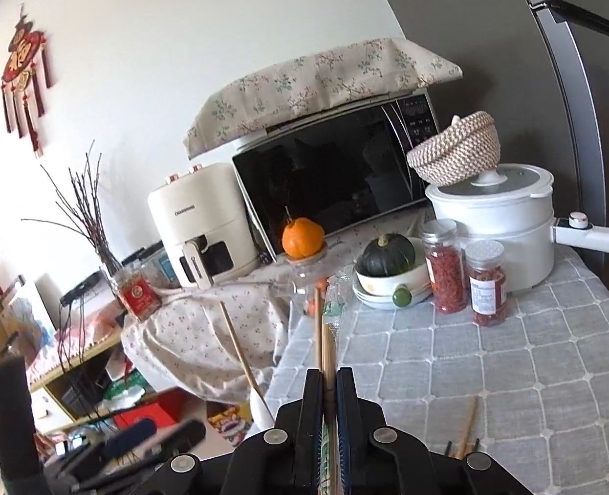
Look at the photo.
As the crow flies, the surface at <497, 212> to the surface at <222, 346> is 25.2 in.
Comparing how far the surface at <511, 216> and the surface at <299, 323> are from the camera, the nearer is the surface at <511, 216>.
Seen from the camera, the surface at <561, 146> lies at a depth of 16.3 in.
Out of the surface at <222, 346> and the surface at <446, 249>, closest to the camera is the surface at <446, 249>.
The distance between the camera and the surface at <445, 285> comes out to 16.8 in.
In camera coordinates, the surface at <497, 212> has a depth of 14.3 in.
